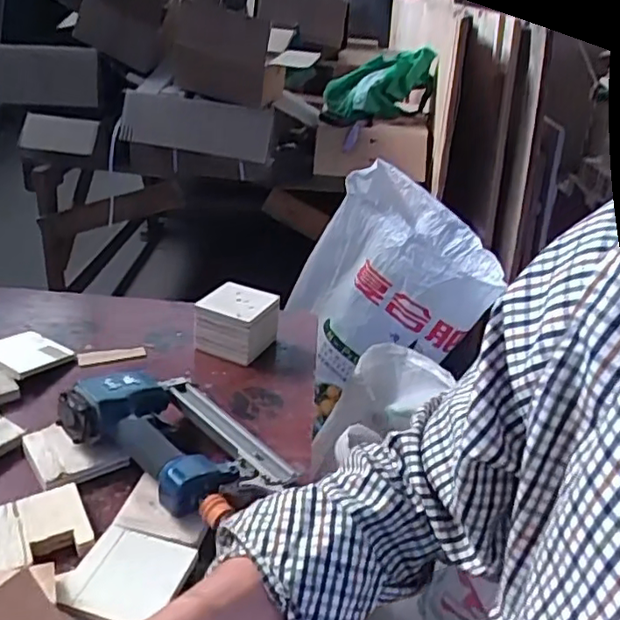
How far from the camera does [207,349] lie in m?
0.882

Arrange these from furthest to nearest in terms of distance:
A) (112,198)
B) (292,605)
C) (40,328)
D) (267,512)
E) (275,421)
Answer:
1. (112,198)
2. (40,328)
3. (275,421)
4. (267,512)
5. (292,605)

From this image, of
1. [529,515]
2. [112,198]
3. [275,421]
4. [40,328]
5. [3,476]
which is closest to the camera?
[529,515]

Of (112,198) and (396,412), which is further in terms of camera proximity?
(112,198)

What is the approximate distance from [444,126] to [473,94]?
97 mm

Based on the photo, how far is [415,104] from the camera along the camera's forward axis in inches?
71.34

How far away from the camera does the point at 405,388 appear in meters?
0.952

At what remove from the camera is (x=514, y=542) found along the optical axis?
1.080 feet

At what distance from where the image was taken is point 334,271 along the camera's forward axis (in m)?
1.396

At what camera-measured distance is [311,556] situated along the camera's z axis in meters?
0.363

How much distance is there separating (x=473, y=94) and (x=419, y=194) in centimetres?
28.8

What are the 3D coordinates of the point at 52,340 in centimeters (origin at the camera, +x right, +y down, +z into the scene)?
(-35.4, 4.2, 85.4)

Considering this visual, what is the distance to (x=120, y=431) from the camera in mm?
650

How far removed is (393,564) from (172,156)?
1397 mm

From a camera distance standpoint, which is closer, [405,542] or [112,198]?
[405,542]

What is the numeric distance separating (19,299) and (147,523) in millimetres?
522

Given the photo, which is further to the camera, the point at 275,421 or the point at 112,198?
the point at 112,198

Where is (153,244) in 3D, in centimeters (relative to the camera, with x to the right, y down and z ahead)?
(-70.8, -29.5, 281.4)

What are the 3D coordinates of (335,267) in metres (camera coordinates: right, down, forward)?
(0.058, -0.095, 1.393)

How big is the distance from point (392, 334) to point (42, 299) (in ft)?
2.230

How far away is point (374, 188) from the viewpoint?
1.385m

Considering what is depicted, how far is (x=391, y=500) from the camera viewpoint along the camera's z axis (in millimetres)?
396

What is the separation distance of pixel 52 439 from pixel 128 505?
0.415ft
